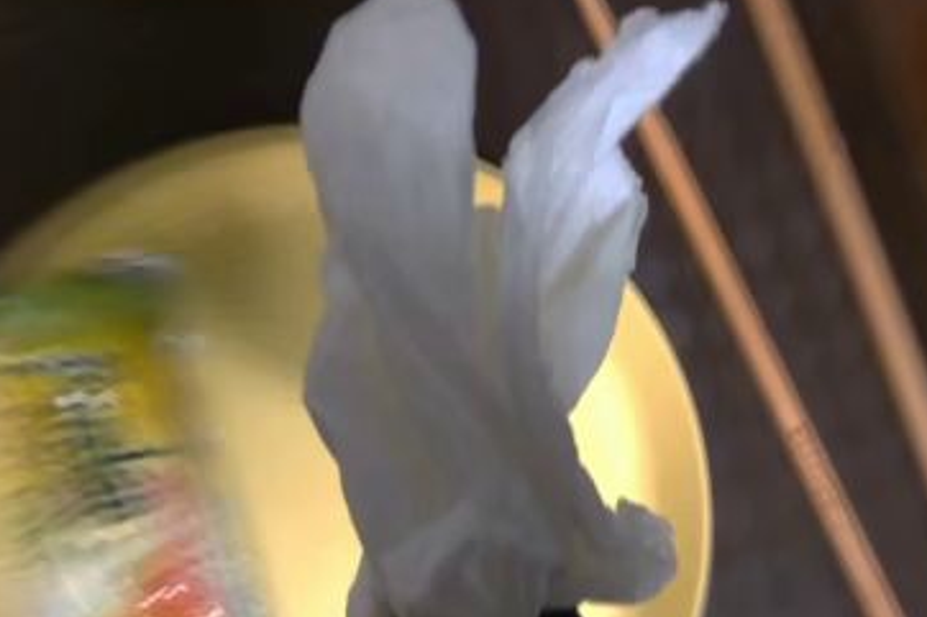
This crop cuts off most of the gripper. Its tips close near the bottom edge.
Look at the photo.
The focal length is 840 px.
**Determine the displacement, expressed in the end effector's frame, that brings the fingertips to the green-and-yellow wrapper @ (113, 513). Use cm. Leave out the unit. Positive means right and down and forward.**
[-8.2, 5.3, 7.7]

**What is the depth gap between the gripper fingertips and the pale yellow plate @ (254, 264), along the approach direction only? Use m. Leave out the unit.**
0.125

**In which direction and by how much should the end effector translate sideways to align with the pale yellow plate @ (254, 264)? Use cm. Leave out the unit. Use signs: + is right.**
-5.6

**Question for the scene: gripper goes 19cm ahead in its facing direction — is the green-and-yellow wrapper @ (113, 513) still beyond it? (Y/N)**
N

